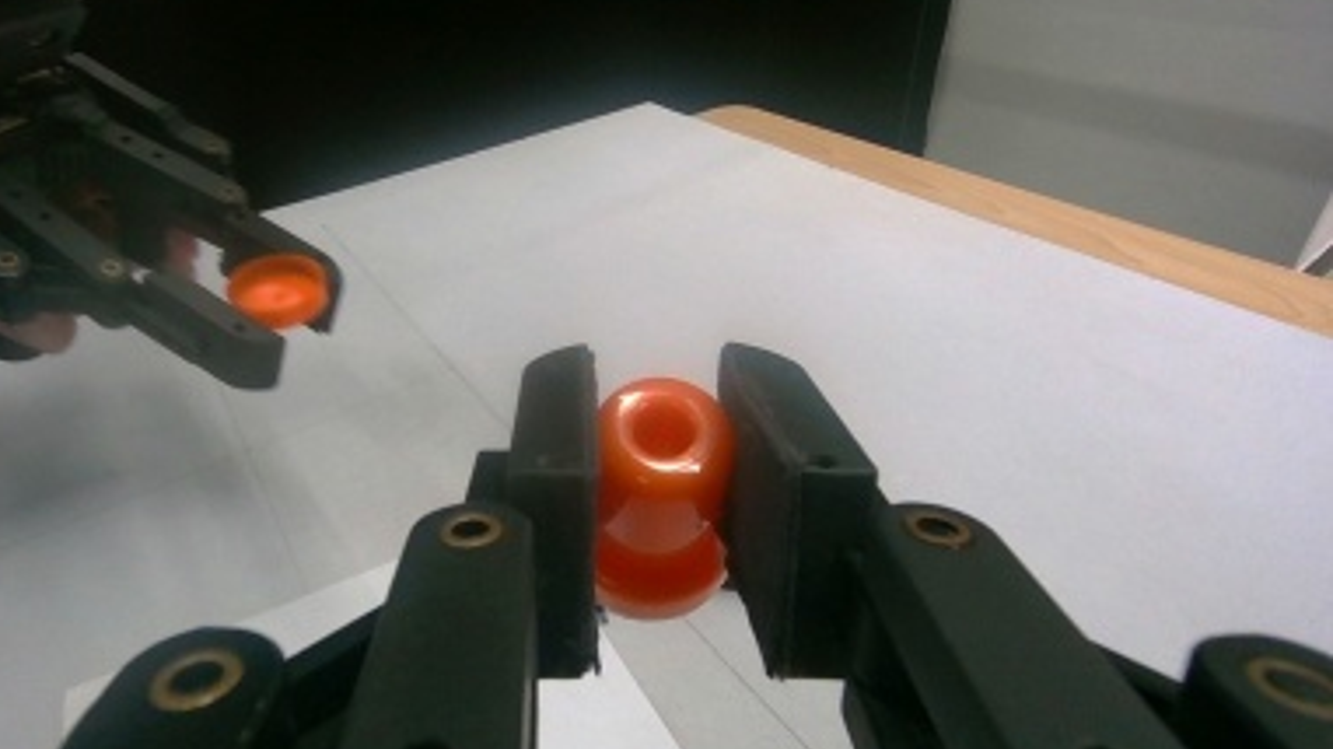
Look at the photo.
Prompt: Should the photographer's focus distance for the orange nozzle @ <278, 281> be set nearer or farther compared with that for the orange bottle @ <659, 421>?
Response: farther

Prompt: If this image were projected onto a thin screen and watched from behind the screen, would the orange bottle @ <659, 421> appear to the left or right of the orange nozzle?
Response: left

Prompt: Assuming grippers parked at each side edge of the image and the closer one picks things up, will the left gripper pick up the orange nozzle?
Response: yes

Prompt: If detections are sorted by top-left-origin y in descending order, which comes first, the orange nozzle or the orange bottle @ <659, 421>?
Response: the orange bottle

